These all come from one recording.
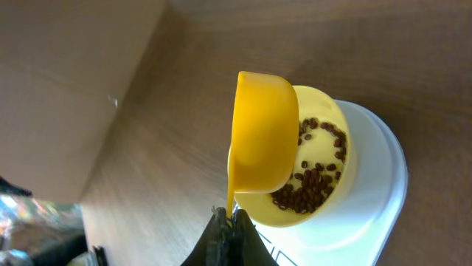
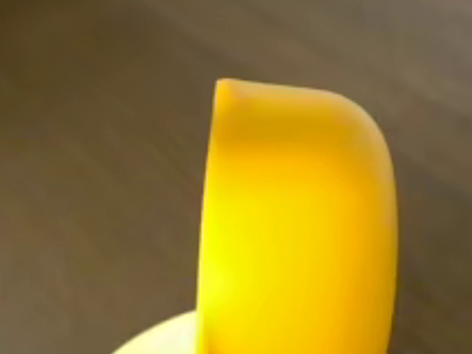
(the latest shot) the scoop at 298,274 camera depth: 0.097 meters
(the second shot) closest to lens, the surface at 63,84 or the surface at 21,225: the surface at 21,225
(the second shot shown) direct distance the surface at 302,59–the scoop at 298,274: 0.399 meters
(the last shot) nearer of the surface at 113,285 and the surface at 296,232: the surface at 296,232
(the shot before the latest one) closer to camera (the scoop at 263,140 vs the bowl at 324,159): the scoop
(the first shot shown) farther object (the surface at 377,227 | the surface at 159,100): the surface at 159,100
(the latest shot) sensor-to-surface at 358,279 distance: 0.099 meters
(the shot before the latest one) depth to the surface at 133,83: 0.843 meters
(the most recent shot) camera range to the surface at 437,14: 0.486 meters
